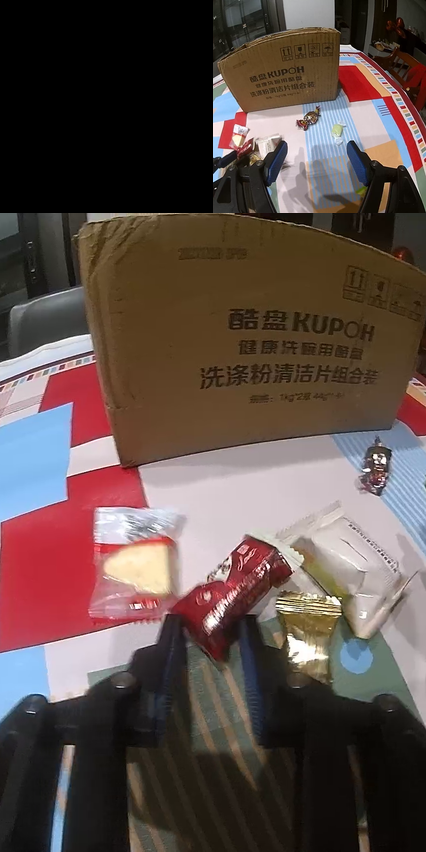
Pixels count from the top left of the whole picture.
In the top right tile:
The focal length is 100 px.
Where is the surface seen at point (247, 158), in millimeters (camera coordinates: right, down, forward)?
(-135, 95, 143)

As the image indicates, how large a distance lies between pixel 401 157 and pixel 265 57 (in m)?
0.307

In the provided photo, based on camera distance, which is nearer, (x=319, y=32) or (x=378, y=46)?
(x=319, y=32)

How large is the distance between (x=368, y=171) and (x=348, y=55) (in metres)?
0.492

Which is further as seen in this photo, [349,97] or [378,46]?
[378,46]

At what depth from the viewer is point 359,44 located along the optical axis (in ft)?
7.883

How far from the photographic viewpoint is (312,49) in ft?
0.470

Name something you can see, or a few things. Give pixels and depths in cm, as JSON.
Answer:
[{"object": "colourful patterned cloth", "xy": [374, 115], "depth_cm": 21.2}, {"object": "open cardboard box", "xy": [285, 72], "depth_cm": 16.6}, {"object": "brown foil candy", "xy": [309, 118], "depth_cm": 19.3}, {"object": "pale green candy", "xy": [337, 130], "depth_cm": 18.2}]

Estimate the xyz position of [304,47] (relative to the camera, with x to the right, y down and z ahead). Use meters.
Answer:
(-0.021, -0.089, 0.140)

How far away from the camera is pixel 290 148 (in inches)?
6.72

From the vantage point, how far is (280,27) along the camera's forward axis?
0.943 metres

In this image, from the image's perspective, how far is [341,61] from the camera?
39.1 cm

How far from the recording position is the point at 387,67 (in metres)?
0.620

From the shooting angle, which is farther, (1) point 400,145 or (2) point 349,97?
(2) point 349,97

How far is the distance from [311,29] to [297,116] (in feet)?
0.765

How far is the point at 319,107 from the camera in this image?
0.743 ft

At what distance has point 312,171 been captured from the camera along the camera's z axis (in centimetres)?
14.3

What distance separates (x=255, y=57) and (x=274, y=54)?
33mm
